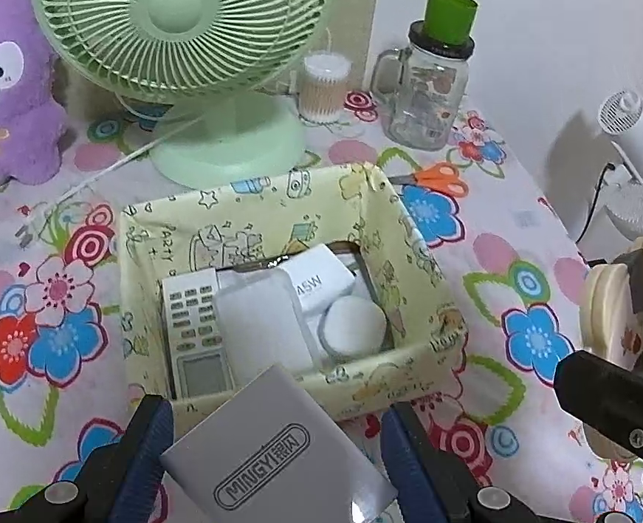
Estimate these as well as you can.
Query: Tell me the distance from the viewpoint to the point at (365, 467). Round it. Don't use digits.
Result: ten centimetres
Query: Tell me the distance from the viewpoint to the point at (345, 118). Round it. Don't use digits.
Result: fifty-four centimetres
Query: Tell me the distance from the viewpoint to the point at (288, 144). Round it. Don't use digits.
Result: forty-seven centimetres
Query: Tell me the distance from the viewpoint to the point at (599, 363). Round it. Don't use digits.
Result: eleven centimetres
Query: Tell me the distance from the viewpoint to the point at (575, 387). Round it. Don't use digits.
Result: eleven centimetres
